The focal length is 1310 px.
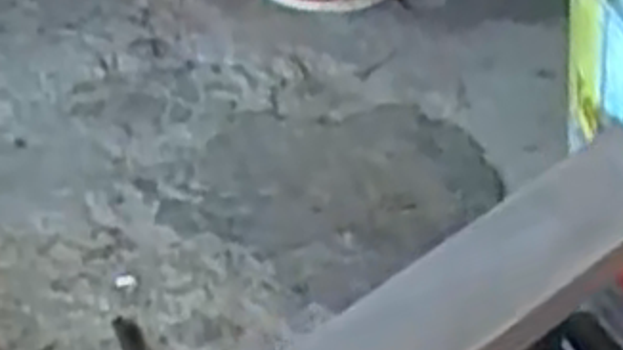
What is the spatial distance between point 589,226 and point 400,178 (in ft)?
1.280

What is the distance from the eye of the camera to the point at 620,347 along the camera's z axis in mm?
905

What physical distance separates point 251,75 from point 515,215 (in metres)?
0.587

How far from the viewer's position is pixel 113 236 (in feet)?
3.712

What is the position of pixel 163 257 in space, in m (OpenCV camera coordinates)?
(-0.124, 0.068, 1.102)

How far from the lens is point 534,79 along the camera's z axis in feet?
4.390

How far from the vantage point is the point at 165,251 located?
1.111 metres

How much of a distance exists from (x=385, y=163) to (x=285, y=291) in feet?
0.721

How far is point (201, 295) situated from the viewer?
41.86 inches

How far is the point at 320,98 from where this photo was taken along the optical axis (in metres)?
1.322

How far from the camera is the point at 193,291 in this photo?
1066 millimetres

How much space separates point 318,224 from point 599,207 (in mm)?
351

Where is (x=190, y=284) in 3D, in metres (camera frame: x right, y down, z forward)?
(-0.098, 0.088, 1.072)

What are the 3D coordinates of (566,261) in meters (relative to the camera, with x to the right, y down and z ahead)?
(0.158, 0.053, 0.815)

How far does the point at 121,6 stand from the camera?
147.2cm

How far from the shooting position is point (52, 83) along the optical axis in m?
1.356
